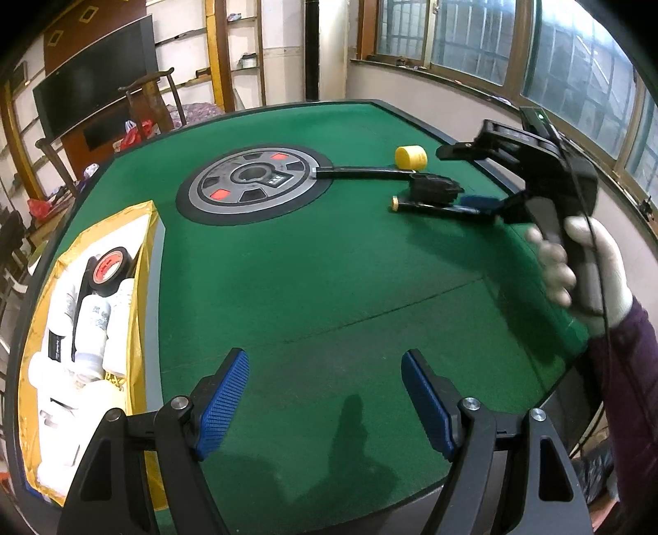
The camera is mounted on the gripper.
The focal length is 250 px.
Question: Tell which is farther away: the yellow-edged tray at (153,264) or the grey round disc at (255,183).
Answer: The grey round disc

Question: What's the range from the camera to the yellow cylinder at (410,157)?
Answer: 0.311 metres

Question: How far off is the tape roll at (109,270) from the yellow cylinder at (410,157)?
Answer: 0.408 metres

Question: Tell me the distance from the viewpoint to the black handle at (362,173).
Answer: 0.314 metres

